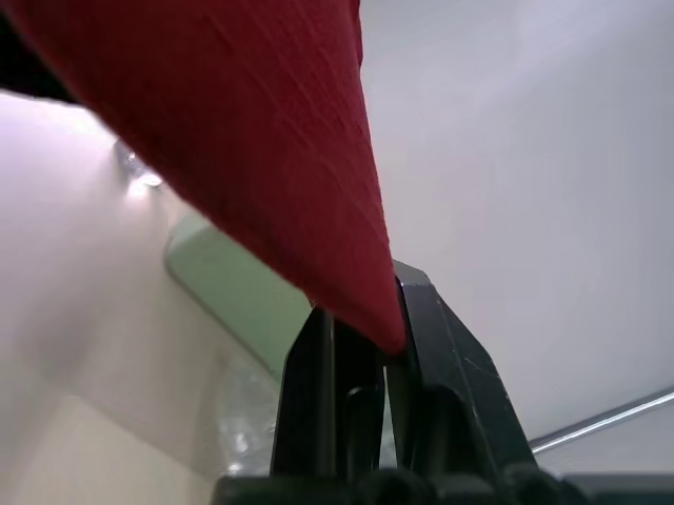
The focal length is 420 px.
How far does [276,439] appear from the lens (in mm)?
62

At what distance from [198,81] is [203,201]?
0.058 ft

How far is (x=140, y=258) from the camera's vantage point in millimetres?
305

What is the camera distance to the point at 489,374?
0.064 metres

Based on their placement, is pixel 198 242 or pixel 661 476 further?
pixel 198 242

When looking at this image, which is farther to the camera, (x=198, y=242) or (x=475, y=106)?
(x=475, y=106)

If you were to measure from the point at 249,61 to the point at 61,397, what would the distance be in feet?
0.680

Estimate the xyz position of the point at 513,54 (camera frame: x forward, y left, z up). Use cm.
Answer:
(59.3, -25.7, 29.0)

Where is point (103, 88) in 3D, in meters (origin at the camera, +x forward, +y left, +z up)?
(0.052, 0.030, 0.021)

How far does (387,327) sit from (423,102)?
60.5 cm

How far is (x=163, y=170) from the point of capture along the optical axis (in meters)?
0.061

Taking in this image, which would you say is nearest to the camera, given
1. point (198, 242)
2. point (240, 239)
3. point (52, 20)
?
point (52, 20)

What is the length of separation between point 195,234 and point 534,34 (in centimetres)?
56.0

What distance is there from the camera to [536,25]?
584 mm

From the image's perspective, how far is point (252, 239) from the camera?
6.7cm

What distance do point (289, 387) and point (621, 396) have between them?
39.72 inches

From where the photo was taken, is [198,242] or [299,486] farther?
[198,242]

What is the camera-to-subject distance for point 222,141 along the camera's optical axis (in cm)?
6.4

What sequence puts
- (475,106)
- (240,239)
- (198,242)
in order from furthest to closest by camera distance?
(475,106)
(198,242)
(240,239)

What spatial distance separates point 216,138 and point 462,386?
0.053 meters

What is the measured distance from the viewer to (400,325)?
66mm

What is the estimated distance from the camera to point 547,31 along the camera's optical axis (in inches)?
23.07

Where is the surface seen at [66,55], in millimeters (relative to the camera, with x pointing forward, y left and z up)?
(48, 32, 24)
